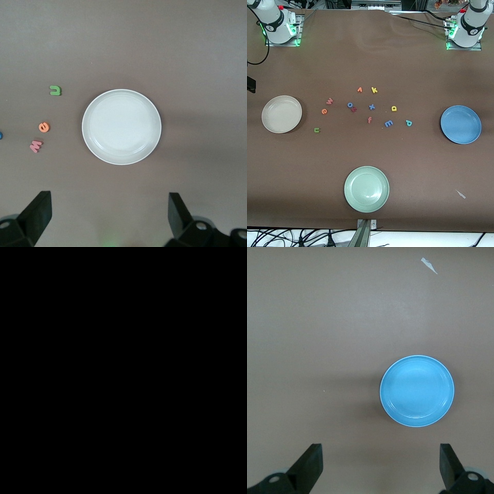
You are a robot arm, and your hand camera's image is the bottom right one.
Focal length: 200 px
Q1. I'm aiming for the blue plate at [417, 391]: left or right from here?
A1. Right

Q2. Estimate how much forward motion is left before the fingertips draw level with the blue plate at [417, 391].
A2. 37.9 centimetres

